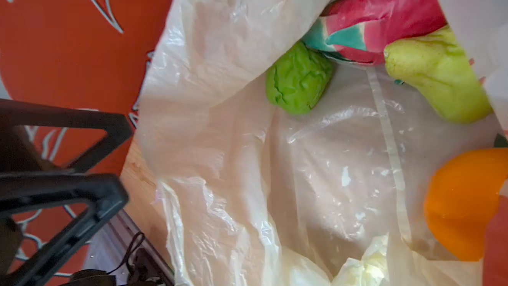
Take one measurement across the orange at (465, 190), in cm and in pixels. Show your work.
Real size ~ 6.4 cm
Edges: (447, 248), (479, 150)
Size in pixels = sqrt((479 - 447)**2 + (248 - 150)**2) = 103 px
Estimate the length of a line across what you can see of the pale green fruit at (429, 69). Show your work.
Real size ~ 6.7 cm
Edges: (413, 38), (458, 122)
Size in pixels = sqrt((458 - 413)**2 + (122 - 38)**2) = 95 px
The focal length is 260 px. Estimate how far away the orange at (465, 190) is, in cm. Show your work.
Distance from the camera = focal length * real size / size in pixels = 260 * 6.4 / 103 = 16.2 cm
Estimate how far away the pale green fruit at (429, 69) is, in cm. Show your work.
Distance from the camera = focal length * real size / size in pixels = 260 * 6.7 / 95 = 18.3 cm
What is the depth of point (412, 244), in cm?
21.6
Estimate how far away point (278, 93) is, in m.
0.26
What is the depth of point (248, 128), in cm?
27.2
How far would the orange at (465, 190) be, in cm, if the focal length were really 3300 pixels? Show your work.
Distance from the camera = focal length * real size / size in pixels = 3300 * 6.4 / 103 = 205.0 cm
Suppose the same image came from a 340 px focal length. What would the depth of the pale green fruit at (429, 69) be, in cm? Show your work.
Distance from the camera = focal length * real size / size in pixels = 340 * 6.7 / 95 = 24.0 cm
